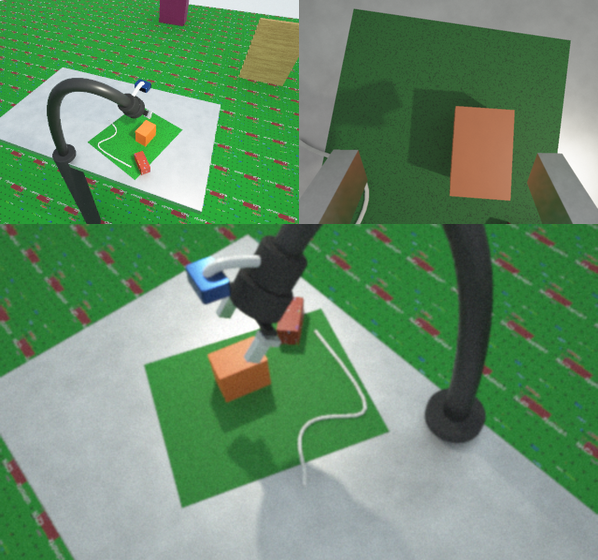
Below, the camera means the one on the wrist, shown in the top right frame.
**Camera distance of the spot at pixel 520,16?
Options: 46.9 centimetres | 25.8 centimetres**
25.8 centimetres

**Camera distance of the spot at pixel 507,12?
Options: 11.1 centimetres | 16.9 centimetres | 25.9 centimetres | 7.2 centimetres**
25.9 centimetres

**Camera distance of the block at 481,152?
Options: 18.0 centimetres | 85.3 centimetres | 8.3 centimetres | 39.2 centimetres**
18.0 centimetres

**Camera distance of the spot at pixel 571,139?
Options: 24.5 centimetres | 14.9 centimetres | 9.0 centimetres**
24.5 centimetres

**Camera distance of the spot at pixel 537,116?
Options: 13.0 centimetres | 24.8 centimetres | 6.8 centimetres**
24.8 centimetres

